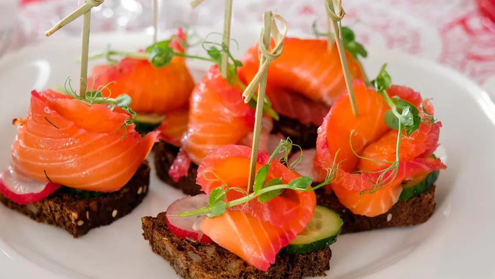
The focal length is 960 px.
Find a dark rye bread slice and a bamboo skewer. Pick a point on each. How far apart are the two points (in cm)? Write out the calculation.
Dark rye bread slice: pixel (226, 265), depth ≈ 29.5 cm
Bamboo skewer: pixel (262, 78), depth ≈ 28.9 cm
Difference in the image plane ≈ 5.8 cm
Depth difference = 29.5 - 28.9 = 0.6 cm
Distance = √(difference in the image plane² + depth difference²) = √(5.8² + 0.6²) = 5.8 cm
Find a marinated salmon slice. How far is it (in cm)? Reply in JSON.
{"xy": [77, 144], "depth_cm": 32.1}
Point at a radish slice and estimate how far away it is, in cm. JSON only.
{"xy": [23, 187], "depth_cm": 32.8}
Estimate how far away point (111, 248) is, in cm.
32.3
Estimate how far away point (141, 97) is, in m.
0.361
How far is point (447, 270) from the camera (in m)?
0.292
